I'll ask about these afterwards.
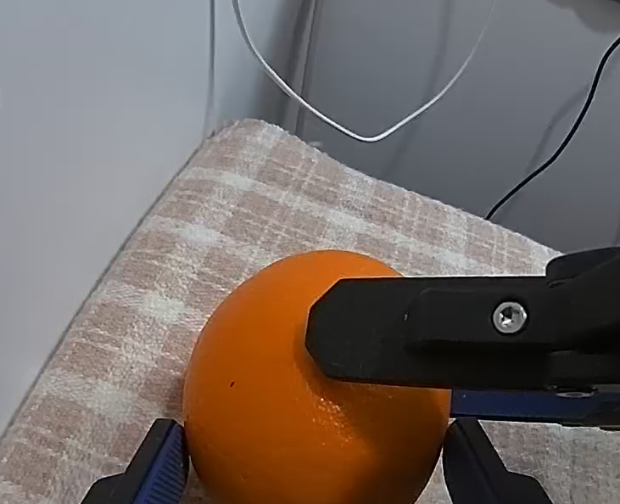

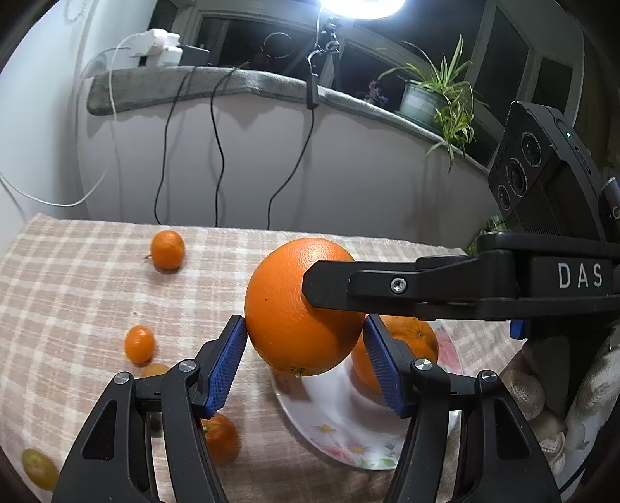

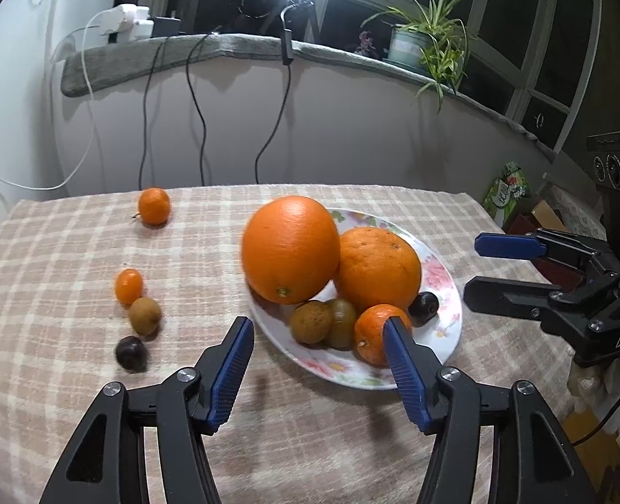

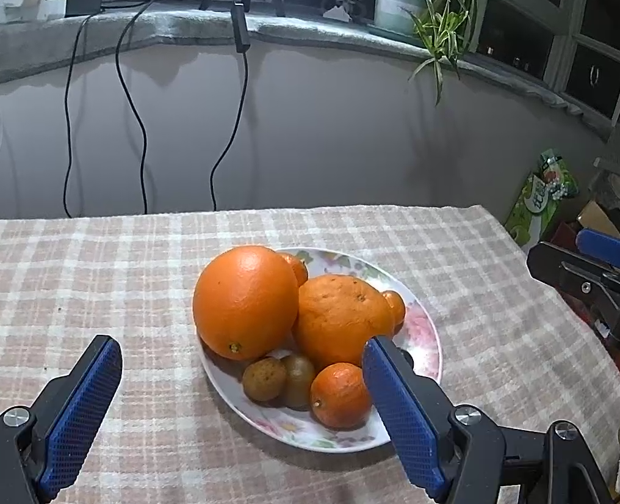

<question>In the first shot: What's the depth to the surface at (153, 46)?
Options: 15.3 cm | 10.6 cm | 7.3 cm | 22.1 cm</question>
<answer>15.3 cm</answer>
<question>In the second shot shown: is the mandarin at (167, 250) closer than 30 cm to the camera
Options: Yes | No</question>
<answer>Yes</answer>
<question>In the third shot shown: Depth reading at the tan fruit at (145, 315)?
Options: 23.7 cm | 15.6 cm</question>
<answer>15.6 cm</answer>
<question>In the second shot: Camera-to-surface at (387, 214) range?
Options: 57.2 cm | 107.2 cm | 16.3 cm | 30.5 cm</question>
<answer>57.2 cm</answer>
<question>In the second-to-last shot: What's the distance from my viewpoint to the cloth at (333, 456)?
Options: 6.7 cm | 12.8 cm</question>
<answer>12.8 cm</answer>
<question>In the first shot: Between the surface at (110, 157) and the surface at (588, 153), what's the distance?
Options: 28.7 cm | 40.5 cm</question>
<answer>40.5 cm</answer>
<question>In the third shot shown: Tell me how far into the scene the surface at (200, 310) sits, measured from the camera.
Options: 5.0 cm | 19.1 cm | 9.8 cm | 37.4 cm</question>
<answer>19.1 cm</answer>
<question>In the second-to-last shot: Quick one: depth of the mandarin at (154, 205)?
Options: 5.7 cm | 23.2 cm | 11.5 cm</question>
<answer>23.2 cm</answer>
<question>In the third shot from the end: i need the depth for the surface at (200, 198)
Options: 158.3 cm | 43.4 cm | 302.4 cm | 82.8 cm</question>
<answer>43.4 cm</answer>
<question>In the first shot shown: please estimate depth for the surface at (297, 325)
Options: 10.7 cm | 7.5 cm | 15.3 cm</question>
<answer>10.7 cm</answer>
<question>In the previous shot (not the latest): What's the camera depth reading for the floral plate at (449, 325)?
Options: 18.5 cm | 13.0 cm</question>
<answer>18.5 cm</answer>
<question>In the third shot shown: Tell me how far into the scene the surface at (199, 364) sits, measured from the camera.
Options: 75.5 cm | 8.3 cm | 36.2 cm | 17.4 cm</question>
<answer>8.3 cm</answer>
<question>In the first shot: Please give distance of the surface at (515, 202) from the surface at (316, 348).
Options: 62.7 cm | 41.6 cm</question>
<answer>41.6 cm</answer>
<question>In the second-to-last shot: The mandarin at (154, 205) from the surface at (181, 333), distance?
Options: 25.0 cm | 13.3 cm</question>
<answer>13.3 cm</answer>
